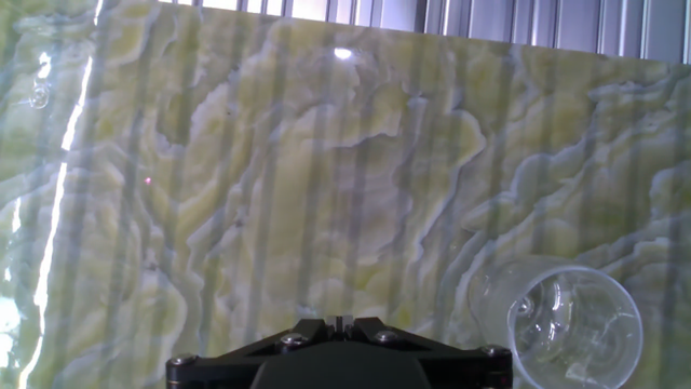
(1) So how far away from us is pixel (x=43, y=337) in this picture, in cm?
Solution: In camera coordinates, pixel (x=43, y=337) has a depth of 41.6 cm.
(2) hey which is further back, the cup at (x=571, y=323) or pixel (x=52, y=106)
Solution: Of the cup at (x=571, y=323) and pixel (x=52, y=106), the more remote from the camera is pixel (x=52, y=106).
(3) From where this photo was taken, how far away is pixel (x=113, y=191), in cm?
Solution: In camera coordinates, pixel (x=113, y=191) has a depth of 42.5 cm.
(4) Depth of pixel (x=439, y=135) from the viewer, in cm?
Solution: Pixel (x=439, y=135) has a depth from the camera of 43.1 cm.
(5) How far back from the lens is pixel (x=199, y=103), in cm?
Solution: The distance between the lens and pixel (x=199, y=103) is 43.0 cm.
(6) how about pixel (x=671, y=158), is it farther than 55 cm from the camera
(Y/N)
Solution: N
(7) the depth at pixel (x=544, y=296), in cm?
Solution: The camera sees pixel (x=544, y=296) at a depth of 38.1 cm.
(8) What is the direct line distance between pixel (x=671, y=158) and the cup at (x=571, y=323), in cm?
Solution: From pixel (x=671, y=158) to the cup at (x=571, y=323) it is 18.7 cm.
